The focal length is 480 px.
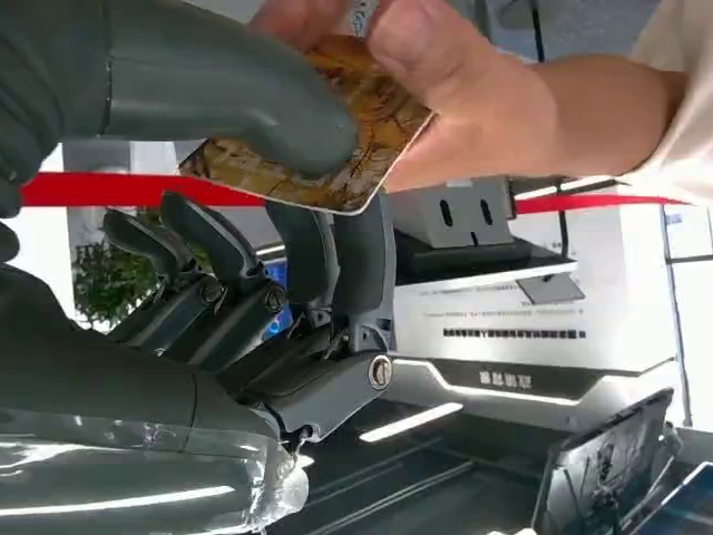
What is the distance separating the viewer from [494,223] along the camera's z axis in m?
0.915

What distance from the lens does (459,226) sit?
860 mm

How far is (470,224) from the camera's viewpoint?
88.0cm

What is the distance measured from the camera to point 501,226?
0.927 m
